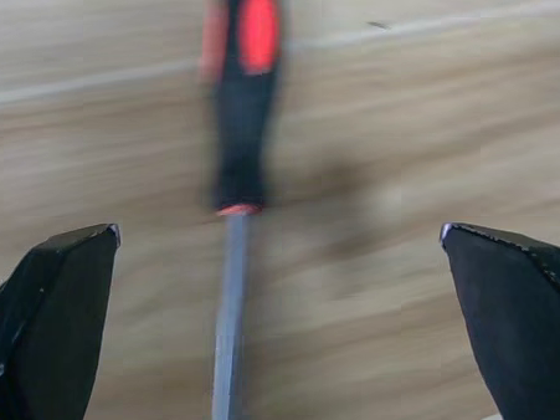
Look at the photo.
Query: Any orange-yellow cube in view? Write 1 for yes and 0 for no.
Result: 0
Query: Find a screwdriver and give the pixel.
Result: (242, 85)
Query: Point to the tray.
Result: Tray not visible
